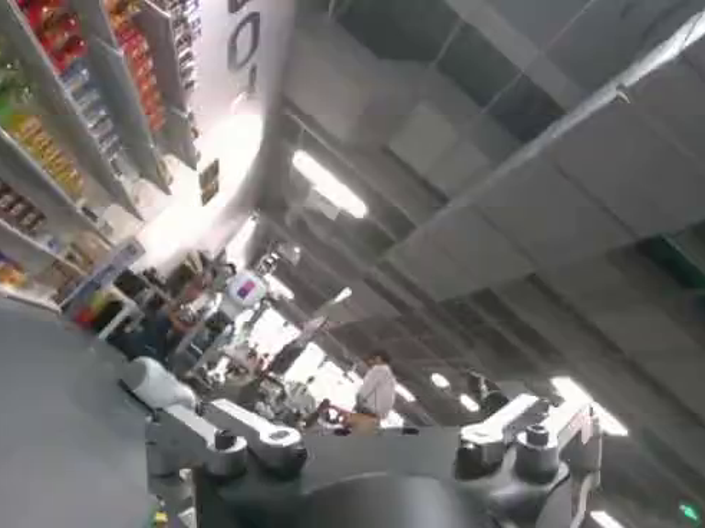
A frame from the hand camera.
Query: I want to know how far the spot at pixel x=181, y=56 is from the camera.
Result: Around 264.2cm
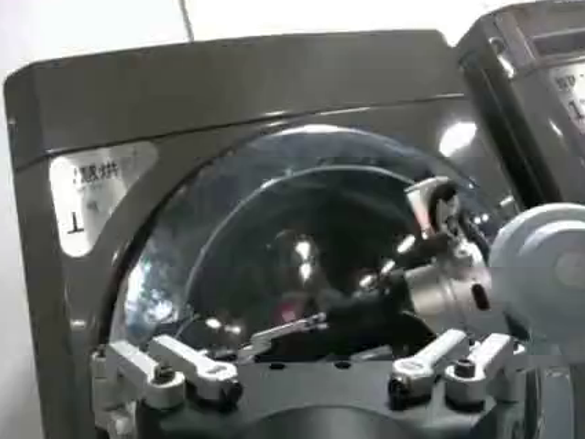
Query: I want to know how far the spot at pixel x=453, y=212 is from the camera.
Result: Around 35.6cm
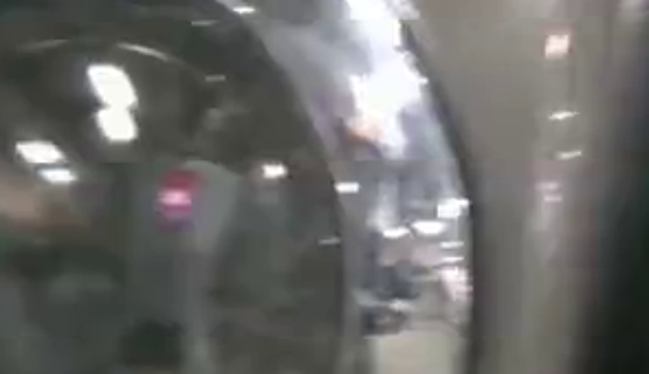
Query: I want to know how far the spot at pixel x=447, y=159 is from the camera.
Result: Around 44.4cm
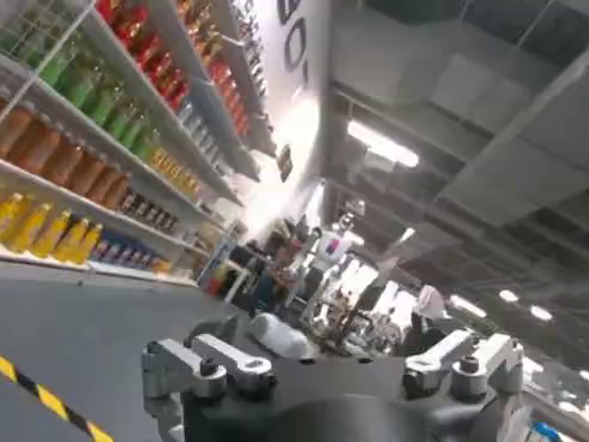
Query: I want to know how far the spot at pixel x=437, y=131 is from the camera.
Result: Around 569.7cm
